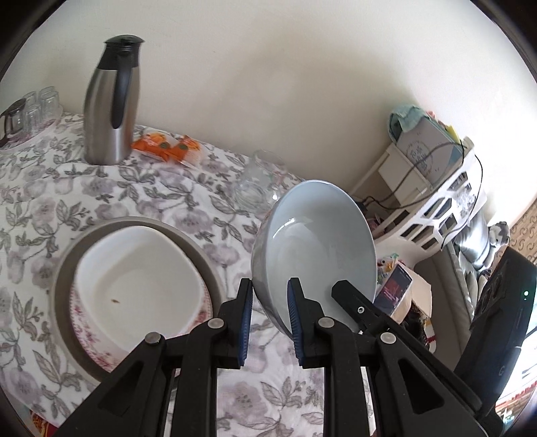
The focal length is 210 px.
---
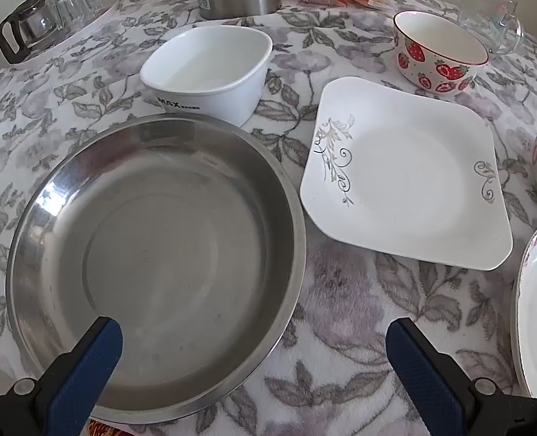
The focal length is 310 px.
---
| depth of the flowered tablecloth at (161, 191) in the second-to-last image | 36.0 cm |
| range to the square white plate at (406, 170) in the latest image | 24.0 cm |
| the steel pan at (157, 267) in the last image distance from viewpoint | 21.6 cm |
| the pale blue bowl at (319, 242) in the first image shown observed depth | 16.9 cm |
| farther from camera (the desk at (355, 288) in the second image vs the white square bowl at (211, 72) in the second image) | the white square bowl |
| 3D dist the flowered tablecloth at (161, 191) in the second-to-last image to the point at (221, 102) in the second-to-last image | 30.6 cm |
